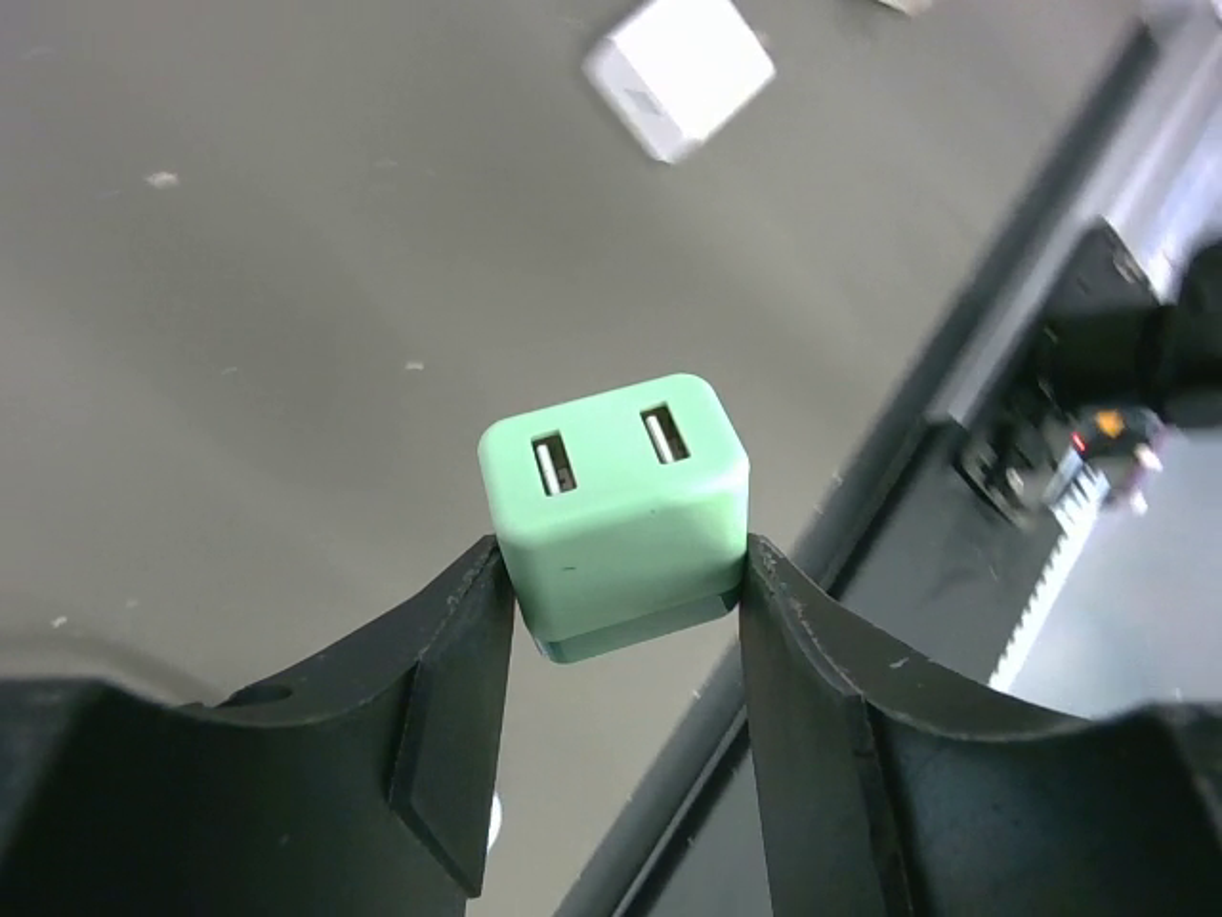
Q: Teleop here, how wide is the green plug cube seen at (617,488) so I can set the jaws? Roughly is fine.
A: 4 cm
Q: Of the green plug cube seen at (617,488) and the white power strip seen at (1079,507), which lies nearer to the camera?
A: the green plug cube
